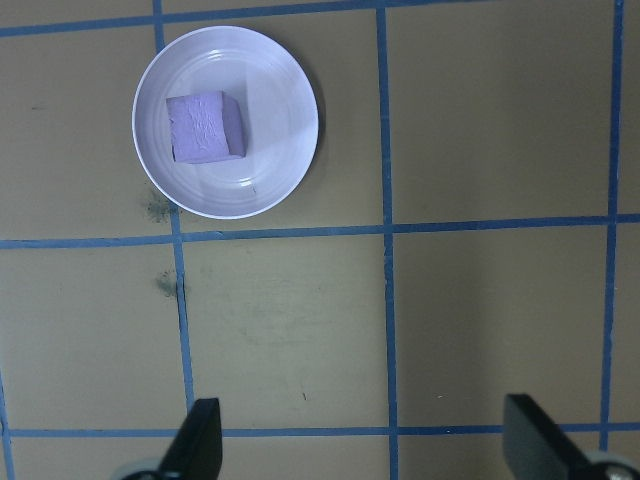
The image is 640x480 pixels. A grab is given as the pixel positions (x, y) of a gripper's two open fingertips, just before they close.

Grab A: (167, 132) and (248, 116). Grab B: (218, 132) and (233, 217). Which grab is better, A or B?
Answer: A

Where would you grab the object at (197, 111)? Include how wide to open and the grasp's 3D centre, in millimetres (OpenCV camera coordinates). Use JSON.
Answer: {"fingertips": [[168, 129], [249, 128]], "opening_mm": 85, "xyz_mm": [-121, -112, 480]}

